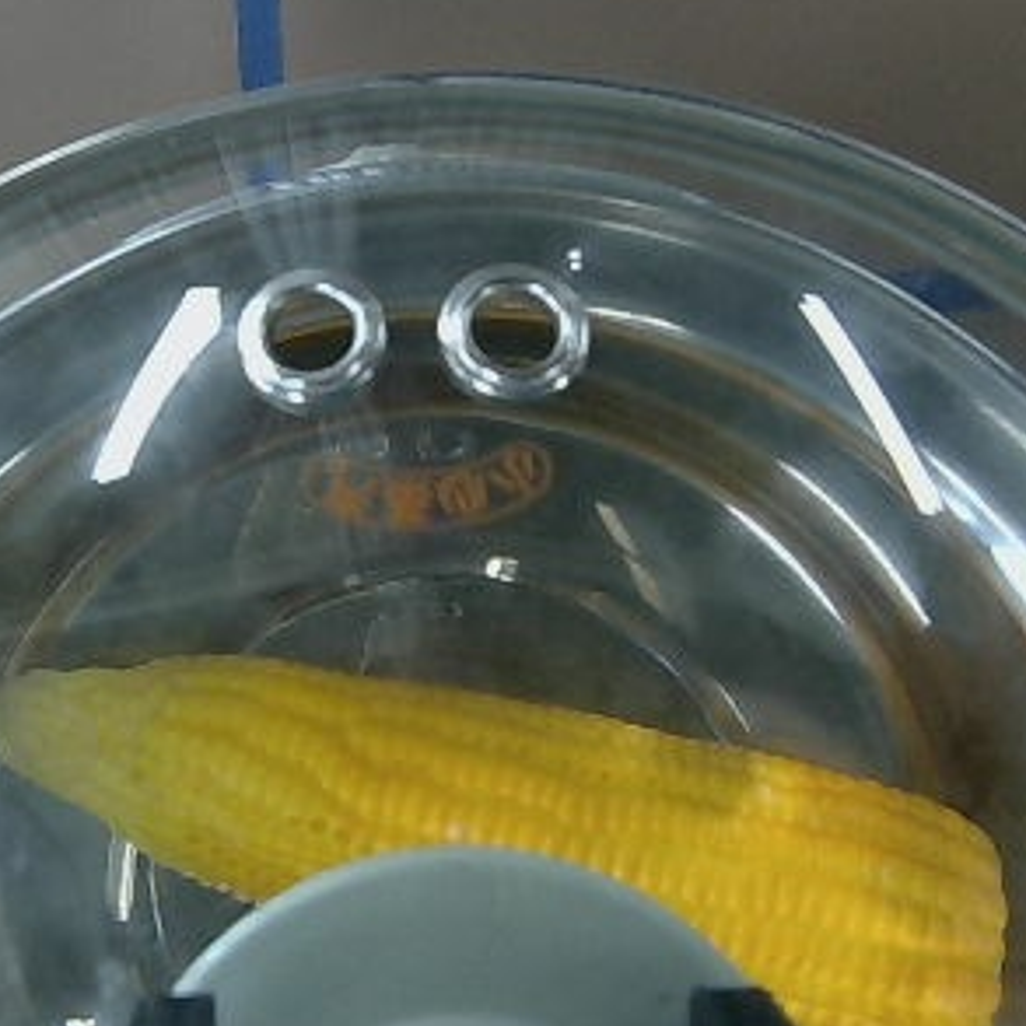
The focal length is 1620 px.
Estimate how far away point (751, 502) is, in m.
0.277
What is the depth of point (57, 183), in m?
0.231
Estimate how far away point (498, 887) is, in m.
0.165
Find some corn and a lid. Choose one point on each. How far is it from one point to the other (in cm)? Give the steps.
Corn: pixel (257, 775), depth ~ 27.4 cm
Lid: pixel (544, 372), depth ~ 26.5 cm
Difference in the image plane ~ 8.3 cm
Depth difference = 27.4 - 26.5 = 0.9 cm
Distance = sqrt(difference in the image plane**2 + depth difference**2) = sqrt(8.3**2 + 0.9**2) = 8.3 cm
